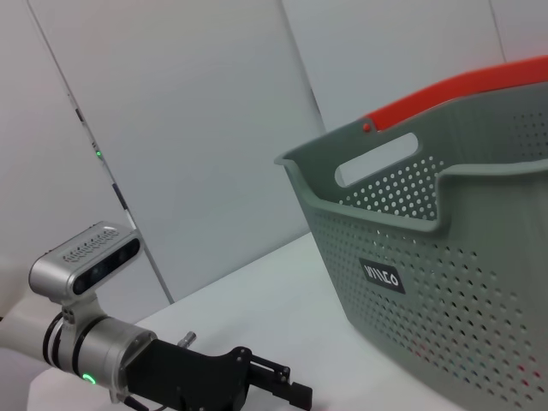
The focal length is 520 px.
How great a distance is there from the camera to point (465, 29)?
1.953 ft

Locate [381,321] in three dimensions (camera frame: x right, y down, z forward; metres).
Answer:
(0.089, 0.099, 0.451)

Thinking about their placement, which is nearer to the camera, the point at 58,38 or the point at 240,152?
the point at 58,38

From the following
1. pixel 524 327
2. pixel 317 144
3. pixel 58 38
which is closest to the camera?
pixel 524 327

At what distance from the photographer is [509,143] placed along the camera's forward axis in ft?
1.869

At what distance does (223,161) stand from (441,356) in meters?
0.576

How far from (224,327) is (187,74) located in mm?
408

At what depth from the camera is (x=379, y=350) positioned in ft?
1.657

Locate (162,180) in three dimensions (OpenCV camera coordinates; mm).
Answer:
(-191, -44, 849)

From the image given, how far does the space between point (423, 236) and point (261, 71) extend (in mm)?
623

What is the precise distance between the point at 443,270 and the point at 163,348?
25.8 centimetres

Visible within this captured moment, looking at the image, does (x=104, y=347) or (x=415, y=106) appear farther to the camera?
(x=415, y=106)

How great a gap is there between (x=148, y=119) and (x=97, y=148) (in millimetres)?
91

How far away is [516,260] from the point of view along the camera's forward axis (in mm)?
263

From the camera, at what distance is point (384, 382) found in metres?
0.459

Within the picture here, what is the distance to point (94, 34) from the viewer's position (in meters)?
0.786

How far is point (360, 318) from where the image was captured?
0.508 m

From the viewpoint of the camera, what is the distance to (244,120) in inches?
34.71

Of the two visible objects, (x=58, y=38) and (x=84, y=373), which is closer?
(x=84, y=373)

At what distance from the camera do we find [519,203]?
0.242 meters

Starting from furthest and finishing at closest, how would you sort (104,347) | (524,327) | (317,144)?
(317,144) > (104,347) > (524,327)

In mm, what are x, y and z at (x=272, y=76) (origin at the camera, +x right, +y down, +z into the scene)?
(-11, -223, 889)

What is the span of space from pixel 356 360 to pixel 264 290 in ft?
0.918
